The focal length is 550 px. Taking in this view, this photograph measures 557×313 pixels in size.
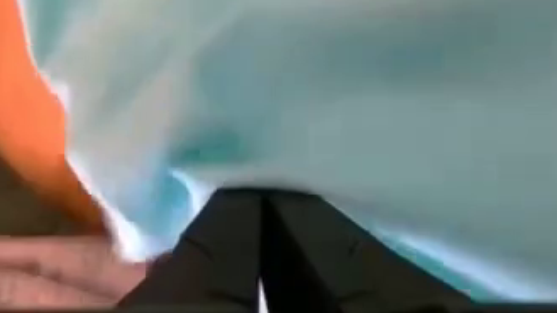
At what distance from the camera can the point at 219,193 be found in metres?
0.090

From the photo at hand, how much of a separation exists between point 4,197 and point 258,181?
17.7 centimetres

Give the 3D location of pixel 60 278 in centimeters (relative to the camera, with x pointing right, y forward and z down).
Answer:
(-7.5, 18.5, 4.2)

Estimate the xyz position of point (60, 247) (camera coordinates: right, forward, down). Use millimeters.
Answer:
(-77, 190, 32)

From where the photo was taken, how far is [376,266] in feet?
0.228

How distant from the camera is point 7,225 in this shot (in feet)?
0.708

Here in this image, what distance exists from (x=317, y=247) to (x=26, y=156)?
0.687 ft

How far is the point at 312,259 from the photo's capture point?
70mm

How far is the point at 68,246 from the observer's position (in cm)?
19.0

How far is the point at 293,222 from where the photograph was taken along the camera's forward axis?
0.080m

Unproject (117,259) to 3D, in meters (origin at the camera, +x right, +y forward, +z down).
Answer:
(-0.055, 0.187, 0.035)

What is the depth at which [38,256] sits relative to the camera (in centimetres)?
18.8

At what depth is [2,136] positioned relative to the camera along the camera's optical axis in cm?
24.9

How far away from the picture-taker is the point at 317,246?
74mm
